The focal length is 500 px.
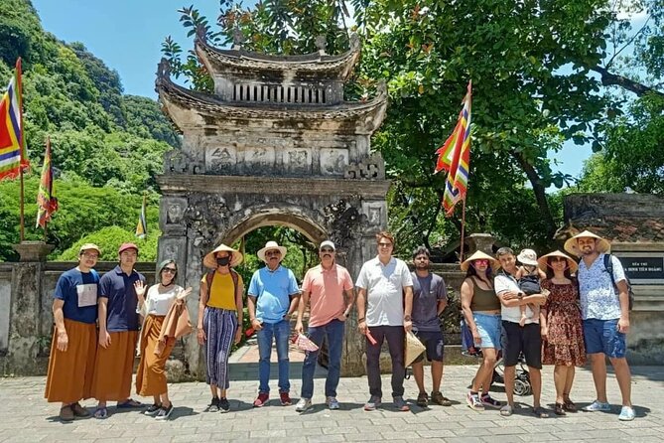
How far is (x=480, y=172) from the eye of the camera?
40.6ft

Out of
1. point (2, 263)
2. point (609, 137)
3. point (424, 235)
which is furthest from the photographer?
point (424, 235)

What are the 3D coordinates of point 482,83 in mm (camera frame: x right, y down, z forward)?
(3326, -3030, 11109)

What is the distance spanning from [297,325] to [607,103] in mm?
9686

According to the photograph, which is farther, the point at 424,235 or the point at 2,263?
the point at 424,235

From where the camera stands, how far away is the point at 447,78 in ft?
35.5

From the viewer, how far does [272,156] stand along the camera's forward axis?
882cm

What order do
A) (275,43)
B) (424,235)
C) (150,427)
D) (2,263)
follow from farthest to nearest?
(424,235) → (275,43) → (2,263) → (150,427)

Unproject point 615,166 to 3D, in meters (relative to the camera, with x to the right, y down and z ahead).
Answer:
(6.43, -1.25, 11.41)

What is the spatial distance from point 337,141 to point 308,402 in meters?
4.74

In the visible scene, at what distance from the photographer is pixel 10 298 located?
833cm

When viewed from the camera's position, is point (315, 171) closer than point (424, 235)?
Yes

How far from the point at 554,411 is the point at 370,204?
4.32m

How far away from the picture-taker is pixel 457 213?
14281 mm

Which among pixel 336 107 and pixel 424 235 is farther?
pixel 424 235

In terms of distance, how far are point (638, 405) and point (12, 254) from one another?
84.7 feet

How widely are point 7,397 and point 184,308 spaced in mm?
3082

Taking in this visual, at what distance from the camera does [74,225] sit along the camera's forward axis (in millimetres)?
27547

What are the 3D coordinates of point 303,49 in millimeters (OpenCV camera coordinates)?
(-769, -4600, 13461)

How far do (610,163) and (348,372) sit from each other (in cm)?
799

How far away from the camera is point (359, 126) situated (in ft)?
29.4

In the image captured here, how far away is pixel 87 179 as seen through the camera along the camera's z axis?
4000 cm

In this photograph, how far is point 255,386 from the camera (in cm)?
747
